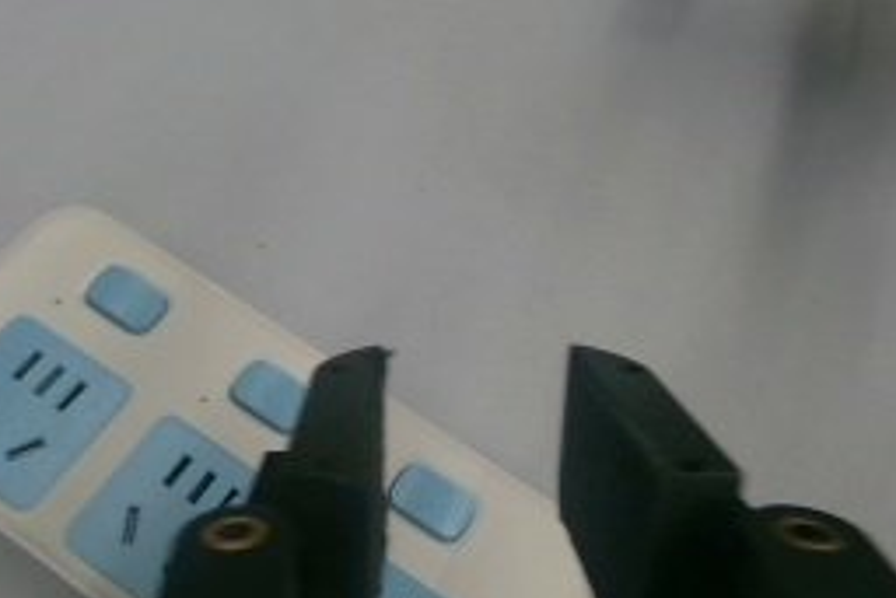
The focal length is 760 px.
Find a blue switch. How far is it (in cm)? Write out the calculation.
Location: (124, 299)
Opposite edges: (98, 277), (154, 319)
Apparent size = √((154 - 98)² + (319 - 277)²) = 70 px
True size ≈ 1.7 cm
Depth = focal length × true size / apparent size = 760 × 1.7 / 70 = 18.5 cm
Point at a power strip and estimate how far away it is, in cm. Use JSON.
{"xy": [89, 400], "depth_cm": 16.6}
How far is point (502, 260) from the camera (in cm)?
22.6
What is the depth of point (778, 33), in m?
0.279
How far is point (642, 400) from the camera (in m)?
0.089
